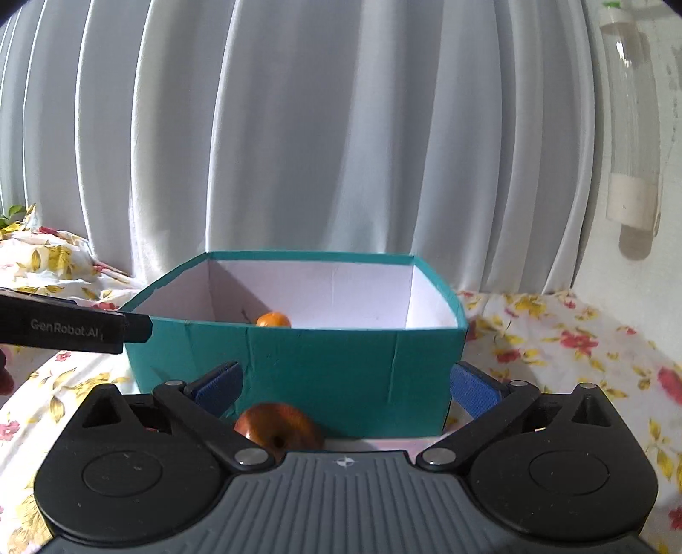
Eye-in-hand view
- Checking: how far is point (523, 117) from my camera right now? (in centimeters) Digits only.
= 42.6
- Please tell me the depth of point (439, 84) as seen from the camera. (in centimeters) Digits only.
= 42.2
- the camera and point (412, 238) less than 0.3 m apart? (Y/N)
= N
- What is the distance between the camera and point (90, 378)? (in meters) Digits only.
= 0.281
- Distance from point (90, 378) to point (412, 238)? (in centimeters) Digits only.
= 52.6
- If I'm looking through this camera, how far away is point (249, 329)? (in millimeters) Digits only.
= 211
